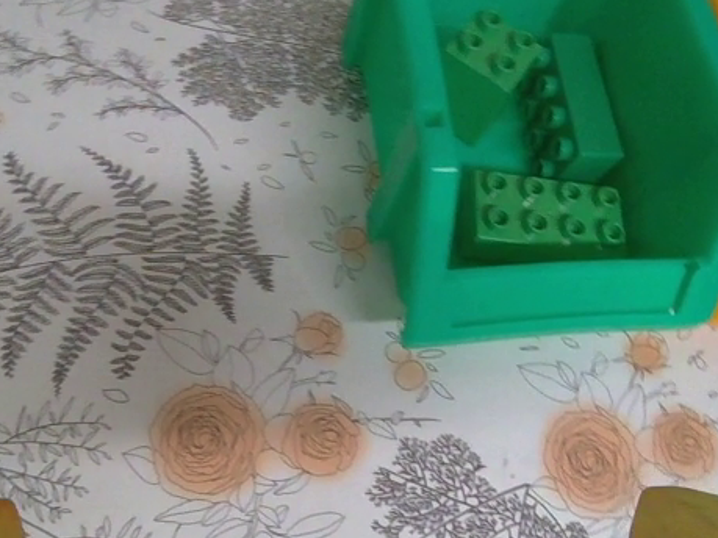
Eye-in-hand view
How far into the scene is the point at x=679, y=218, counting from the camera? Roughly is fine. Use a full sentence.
The depth at the point at x=679, y=218 is 24 centimeters.

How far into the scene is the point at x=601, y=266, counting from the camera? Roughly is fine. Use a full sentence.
The depth at the point at x=601, y=266 is 22 centimeters.

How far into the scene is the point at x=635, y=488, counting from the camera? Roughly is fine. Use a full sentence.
The depth at the point at x=635, y=488 is 24 centimeters.

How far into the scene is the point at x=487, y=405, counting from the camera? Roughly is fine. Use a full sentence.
The depth at the point at x=487, y=405 is 24 centimeters.

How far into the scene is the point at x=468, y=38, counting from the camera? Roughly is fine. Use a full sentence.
The depth at the point at x=468, y=38 is 26 centimeters.

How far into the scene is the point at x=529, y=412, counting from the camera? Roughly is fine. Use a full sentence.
The depth at the point at x=529, y=412 is 24 centimeters.

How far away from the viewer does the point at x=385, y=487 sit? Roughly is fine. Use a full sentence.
The point at x=385, y=487 appears at a camera distance of 22 centimeters.

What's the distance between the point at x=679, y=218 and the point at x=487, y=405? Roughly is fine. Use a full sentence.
The distance of the point at x=679, y=218 from the point at x=487, y=405 is about 10 centimeters.

